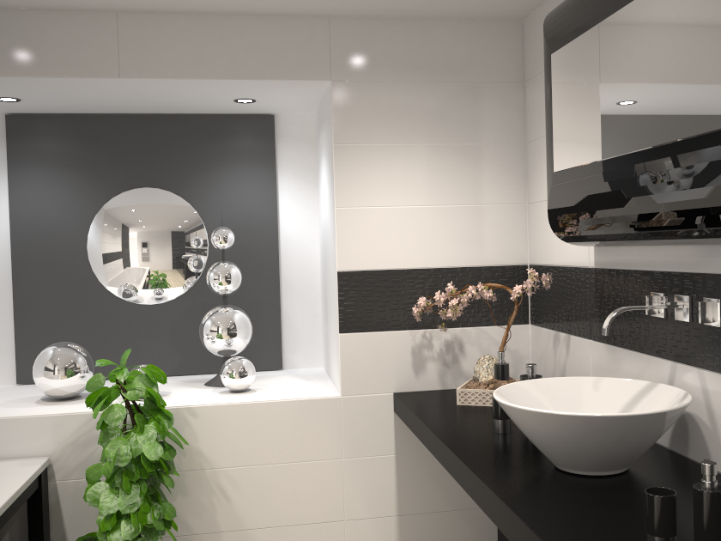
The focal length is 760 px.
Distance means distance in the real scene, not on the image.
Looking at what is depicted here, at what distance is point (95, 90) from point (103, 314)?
1201 millimetres

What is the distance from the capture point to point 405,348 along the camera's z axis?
135 inches

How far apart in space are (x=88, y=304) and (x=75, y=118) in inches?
38.1

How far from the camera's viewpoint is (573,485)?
2.04 metres

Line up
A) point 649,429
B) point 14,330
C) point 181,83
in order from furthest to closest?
point 14,330 > point 181,83 > point 649,429

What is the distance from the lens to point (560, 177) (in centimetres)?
249

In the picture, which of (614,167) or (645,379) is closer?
(614,167)

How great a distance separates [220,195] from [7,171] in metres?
1.08

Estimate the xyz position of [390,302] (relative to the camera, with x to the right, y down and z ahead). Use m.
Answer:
(0.13, 0.14, 3.42)

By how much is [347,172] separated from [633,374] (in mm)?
1508

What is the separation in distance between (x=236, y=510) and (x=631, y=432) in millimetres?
1964

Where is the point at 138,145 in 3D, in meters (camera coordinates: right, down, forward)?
(-1.17, -0.66, 4.05)

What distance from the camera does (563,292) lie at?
3127 millimetres

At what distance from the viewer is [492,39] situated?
11.4 feet

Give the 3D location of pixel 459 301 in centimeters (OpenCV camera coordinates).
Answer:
(45, 14, 347)

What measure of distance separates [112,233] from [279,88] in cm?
122

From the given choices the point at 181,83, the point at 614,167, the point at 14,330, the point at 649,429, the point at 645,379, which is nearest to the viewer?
the point at 649,429

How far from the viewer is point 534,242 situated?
3.43 m

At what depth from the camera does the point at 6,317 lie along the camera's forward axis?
3998 mm

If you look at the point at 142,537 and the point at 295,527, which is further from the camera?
the point at 295,527

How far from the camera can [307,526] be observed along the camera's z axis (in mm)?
3395

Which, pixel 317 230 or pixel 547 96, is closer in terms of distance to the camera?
pixel 547 96

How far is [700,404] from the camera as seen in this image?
218 centimetres
